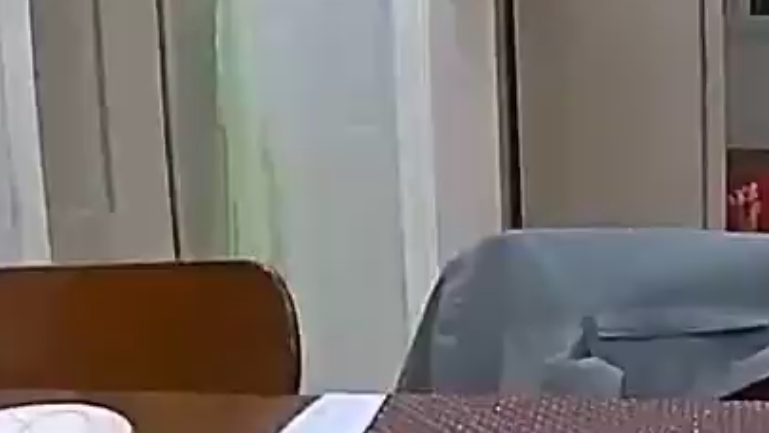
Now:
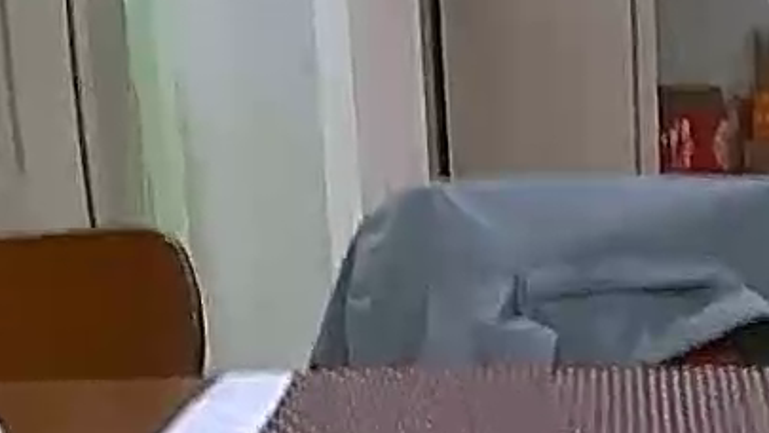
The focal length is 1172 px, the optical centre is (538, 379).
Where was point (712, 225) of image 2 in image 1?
[768, 276]
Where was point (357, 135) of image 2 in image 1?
[436, 186]
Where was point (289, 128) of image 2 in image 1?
[370, 178]
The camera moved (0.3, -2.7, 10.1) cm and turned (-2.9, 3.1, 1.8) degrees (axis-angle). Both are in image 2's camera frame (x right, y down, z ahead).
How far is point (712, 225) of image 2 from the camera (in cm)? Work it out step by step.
Match in image 1: (768, 276)
Lens distortion: small
Corrected for the turn = (768, 276) rotated by (2.9, -3.1, -1.8) degrees = (700, 211)
Disparity in y = 211 − 225 = -14 px
Pixels from centre = 211 − 379 = -168 px
Depth = (focal length × move down − pixels from centre × move ahead) ÷ disparity = (1172 × (-2.7) − (-168) × 10.1) ÷ (-14) = (-3164.4 − (-1696.8)) ÷ (-14) = -1467.6 ÷ (-14) = 104.8 cm
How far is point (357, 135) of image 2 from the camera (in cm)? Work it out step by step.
Match in image 1: (436, 186)
Lens distortion: small
Corrected for the turn = (436, 186) rotated by (2.9, -3.1, -1.8) degrees = (363, 127)
Disparity in y = 127 − 135 = -8 px, too small to triangulate
Depth by eye ≈ 249.2 cm
